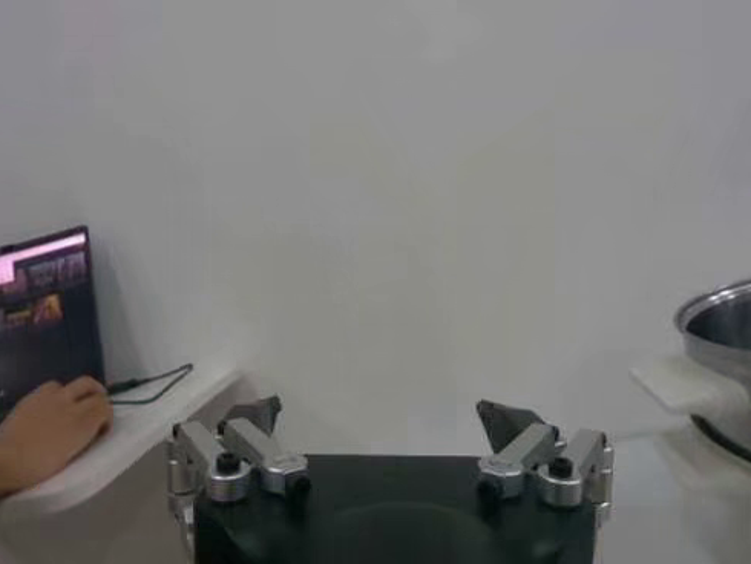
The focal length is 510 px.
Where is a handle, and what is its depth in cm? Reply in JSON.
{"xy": [690, 390], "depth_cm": 32.8}
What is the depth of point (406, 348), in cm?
68.3
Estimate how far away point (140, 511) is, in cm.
79.8
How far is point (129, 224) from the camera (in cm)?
74.0
